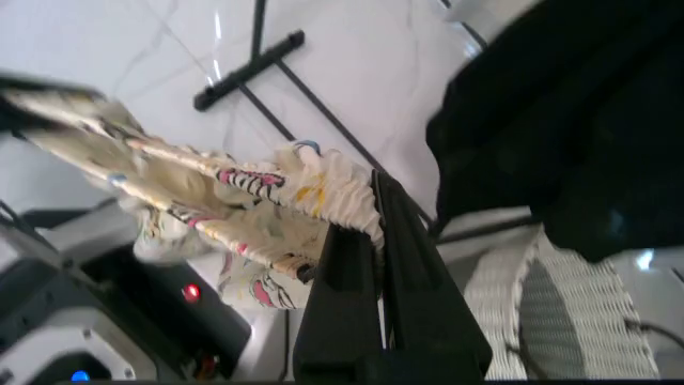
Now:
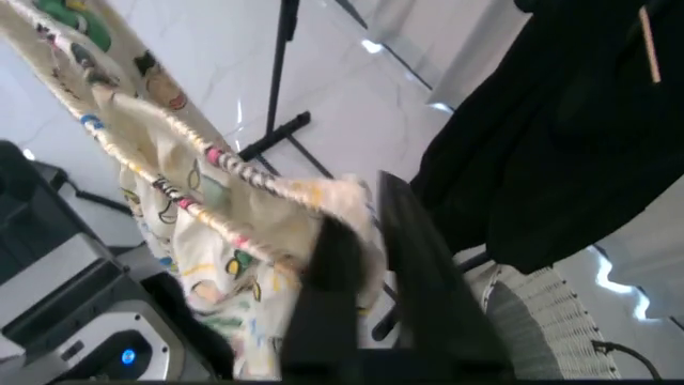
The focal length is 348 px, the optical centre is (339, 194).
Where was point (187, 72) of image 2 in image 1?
out of view
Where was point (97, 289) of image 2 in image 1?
[25, 296]
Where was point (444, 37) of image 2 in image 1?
out of view
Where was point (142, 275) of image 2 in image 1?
[104, 246]
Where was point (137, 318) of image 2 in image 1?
[86, 334]
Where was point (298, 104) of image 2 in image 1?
[289, 19]
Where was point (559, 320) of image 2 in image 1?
[586, 291]
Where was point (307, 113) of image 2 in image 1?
[300, 33]
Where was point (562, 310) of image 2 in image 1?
[593, 282]
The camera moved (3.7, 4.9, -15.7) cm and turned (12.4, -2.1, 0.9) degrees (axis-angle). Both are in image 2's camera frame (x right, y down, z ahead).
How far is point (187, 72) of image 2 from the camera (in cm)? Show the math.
In image 1: out of view, so can't triangulate
Estimated depth ≈ 130.2 cm
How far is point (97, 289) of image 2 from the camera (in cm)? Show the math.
In image 1: (25, 296)
Lens distortion: small
With the camera's turn undone = (25, 296) rotated by (-12.4, 2.1, -0.9) degrees = (22, 385)
Shift in y = 385 − 289 = 96 px
Pixels from centre = 385 − 194 = 191 px
Depth = (focal length × move down − pixels from centre × move ahead) / shift = (348 × 4.9 − 191 × (-15.7)) / 96 = (1705.2 − (-2998.7)) / 96 = 4703.9 / 96 = 49.0 cm
